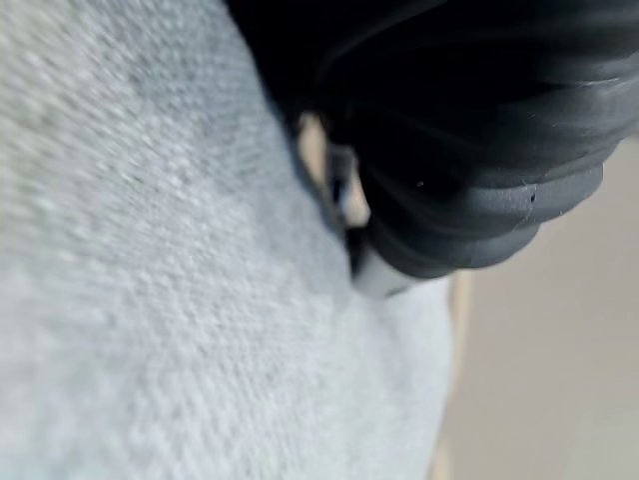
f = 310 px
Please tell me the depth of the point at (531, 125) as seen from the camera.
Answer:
5.0 centimeters
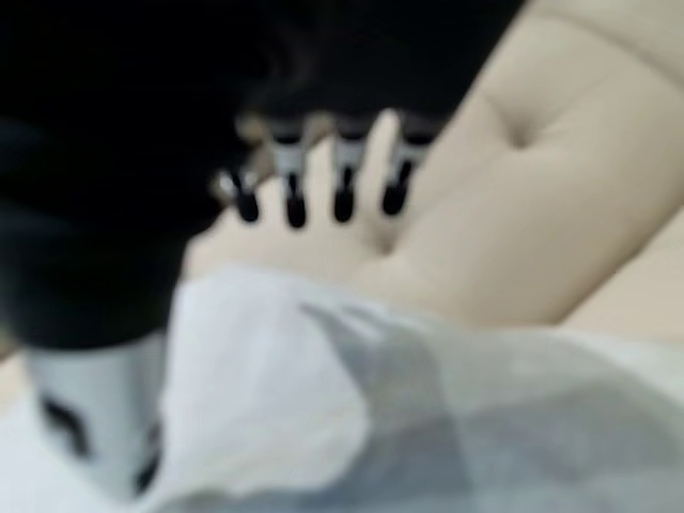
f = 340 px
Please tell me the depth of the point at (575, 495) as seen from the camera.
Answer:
13.2 centimeters
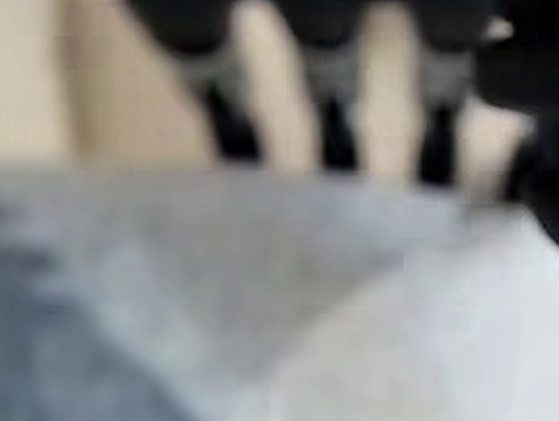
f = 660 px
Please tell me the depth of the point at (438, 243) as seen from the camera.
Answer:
12.9 centimeters
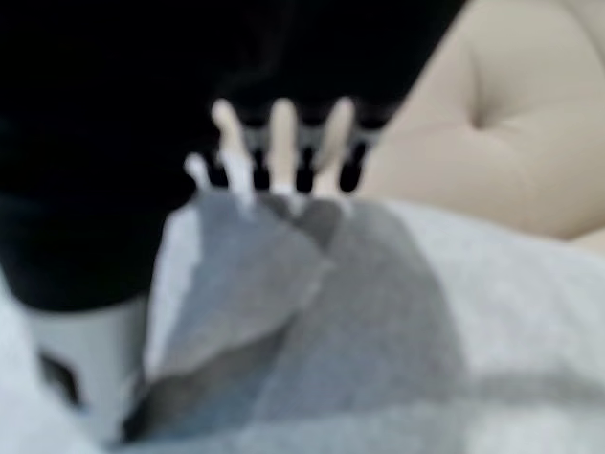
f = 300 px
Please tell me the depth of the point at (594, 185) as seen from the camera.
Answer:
34.1 centimeters
